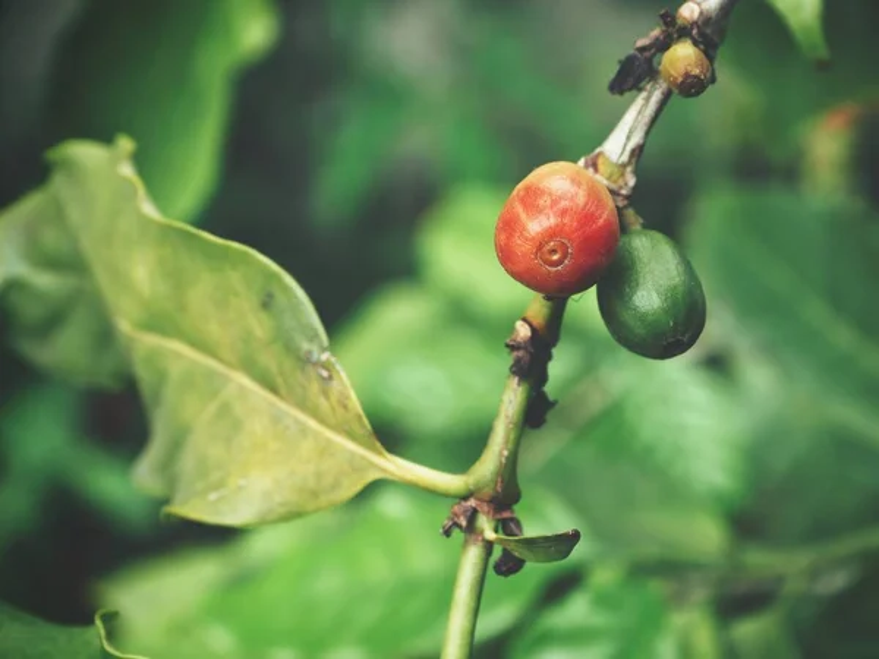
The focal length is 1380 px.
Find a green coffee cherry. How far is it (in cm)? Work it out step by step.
Location: (652, 296)
Edge pixels: (635, 232), (668, 358)
Size in pixels = sqrt((668 - 635)^2 + (358 - 232)^2) = 130 px
Actual size ≈ 1.4 cm
Distance = focal length * actual size / size in pixels = 1380 * 1.4 / 130 = 14.9 cm
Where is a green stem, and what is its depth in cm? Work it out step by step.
Location: (513, 413)
Edge pixels: (487, 500), (551, 299)
Size in pixels = sqrt((551 - 487)^2 + (500 - 299)^2) = 211 px
Actual size ≈ 2.3 cm
Distance = focal length * actual size / size in pixels = 1380 * 2.3 / 211 = 15.0 cm
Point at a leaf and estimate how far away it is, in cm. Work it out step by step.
Location: (217, 358)
Edge pixels: (68, 144), (323, 507)
Size in pixels = sqrt((323 - 68)^2 + (507 - 144)^2) = 444 px
Actual size ≈ 5.5 cm
Distance = focal length * actual size / size in pixels = 1380 * 5.5 / 444 = 17.1 cm
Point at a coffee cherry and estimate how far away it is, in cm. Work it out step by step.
Location: (557, 230)
Edge pixels: (539, 292), (576, 166)
Size in pixels = sqrt((576 - 539)^2 + (292 - 166)^2) = 131 px
Actual size ≈ 1.3 cm
Distance = focal length * actual size / size in pixels = 1380 * 1.3 / 131 = 13.7 cm
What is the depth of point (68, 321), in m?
0.215
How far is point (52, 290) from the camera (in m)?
0.214
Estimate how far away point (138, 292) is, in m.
0.186
